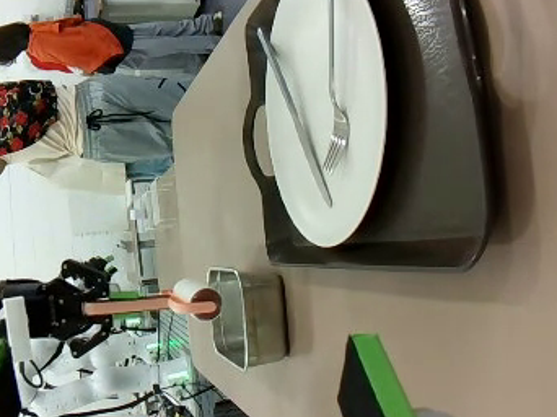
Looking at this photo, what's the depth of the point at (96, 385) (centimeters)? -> It's 209.8 centimeters away.
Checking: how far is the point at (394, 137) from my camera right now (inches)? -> Roughly 17.7 inches from the viewpoint.
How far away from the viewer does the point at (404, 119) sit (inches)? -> Around 17.1 inches.
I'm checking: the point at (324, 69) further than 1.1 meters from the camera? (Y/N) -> N
